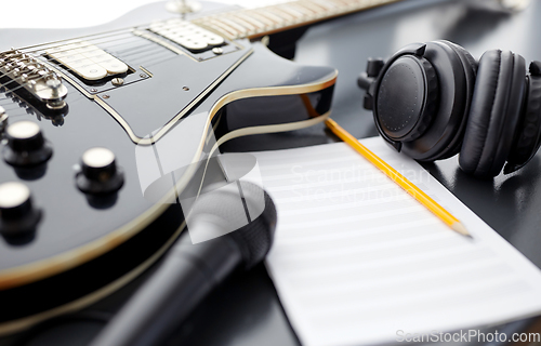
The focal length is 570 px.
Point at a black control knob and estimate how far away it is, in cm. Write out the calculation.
Position in the image: (100, 172)
Edges: (92, 148), (105, 193)
Size in the image = √((105 - 92)² + (193 - 148)²) = 47 px
Actual size ≈ 2.7 cm
Depth = focal length × actual size / size in the image = 570 × 2.7 / 47 = 32.7 cm
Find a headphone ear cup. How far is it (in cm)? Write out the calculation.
Position in the image: (493, 112)
Edges: (478, 176), (507, 51)
Size in the image = √((507 - 478)² + (176 - 51)²) = 128 px
Actual size ≈ 8.5 cm
Depth = focal length × actual size / size in the image = 570 × 8.5 / 128 = 37.9 cm
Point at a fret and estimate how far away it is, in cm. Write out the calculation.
Position in the image: (249, 20)
Edges: (233, 13), (264, 27)
Size in the image = √((264 - 233)² + (27 - 13)²) = 34 px
Actual size ≈ 3.4 cm
Depth = focal length × actual size / size in the image = 570 × 3.4 / 34 = 57.0 cm
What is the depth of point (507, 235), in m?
0.395
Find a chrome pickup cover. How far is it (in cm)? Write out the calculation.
Position in the image: (87, 60)
Edges: (48, 49), (127, 70)
Size in the image = √((127 - 48)² + (70 - 49)²) = 82 px
Actual size ≈ 6.5 cm
Depth = focal length × actual size / size in the image = 570 × 6.5 / 82 = 45.2 cm
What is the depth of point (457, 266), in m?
0.367
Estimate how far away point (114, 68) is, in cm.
44.4
